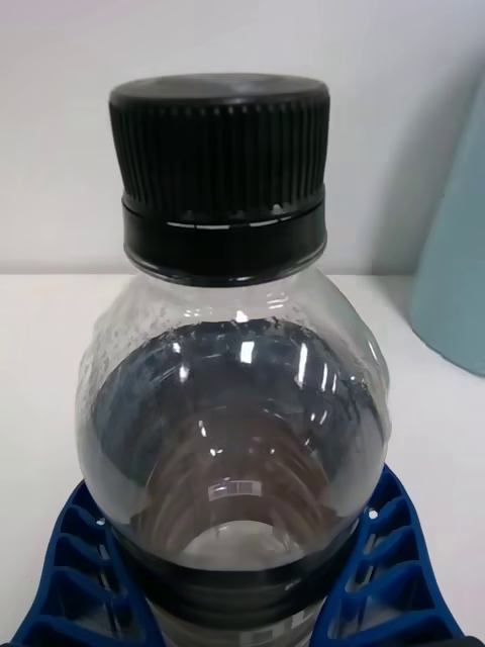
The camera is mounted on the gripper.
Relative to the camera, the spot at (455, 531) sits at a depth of 199 millimeters.
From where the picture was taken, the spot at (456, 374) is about 299 millimeters away.
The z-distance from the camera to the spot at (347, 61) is 297 millimeters.
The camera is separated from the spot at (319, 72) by 300 millimeters.
